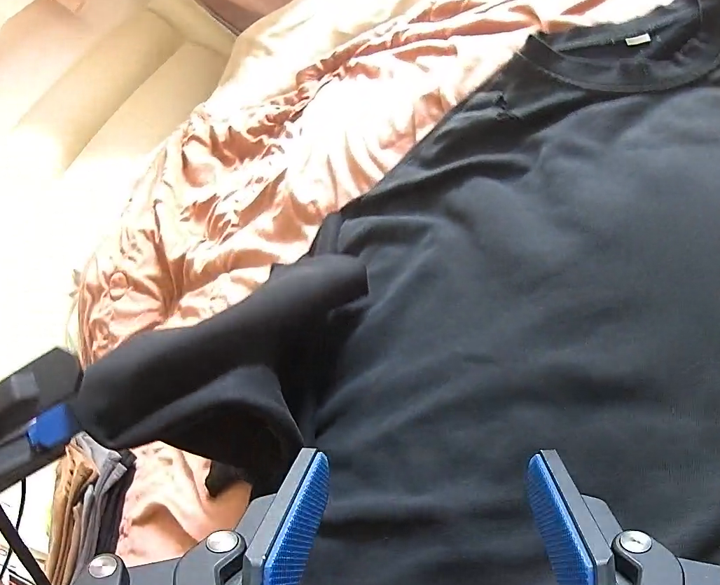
Now determine: the surface at x=354, y=219 or the surface at x=615, y=556, which is farther from the camera?
Answer: the surface at x=354, y=219
Estimate the real-world distance between the surface at x=147, y=486 and the surface at x=689, y=528. (Unit: centimeters)
Answer: 52.7 centimetres
If I'm looking through this camera, how far away is the surface at x=147, y=486, in centimeters?
Answer: 45.4 centimetres
Could you work out the distance between the surface at x=615, y=556 and the surface at x=419, y=547, in centimeters?
Answer: 15.2 centimetres
what depth is the surface at x=419, y=547 at
(Unit: centimeters)
Answer: 19.0 centimetres
